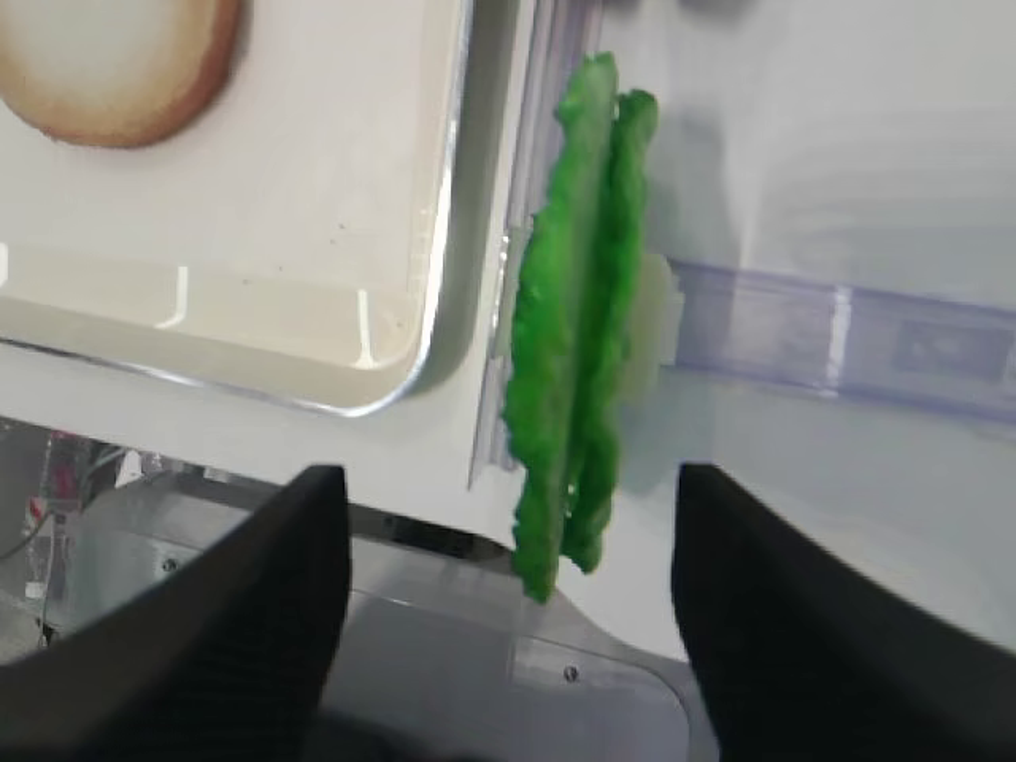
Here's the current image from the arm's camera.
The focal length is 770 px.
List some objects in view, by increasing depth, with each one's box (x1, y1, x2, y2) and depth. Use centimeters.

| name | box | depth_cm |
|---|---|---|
| clear plastic strip | [673, 264, 1016, 424] | 23.1 |
| clear plastic strip | [470, 0, 602, 483] | 24.0 |
| beige tray | [0, 0, 471, 414] | 26.7 |

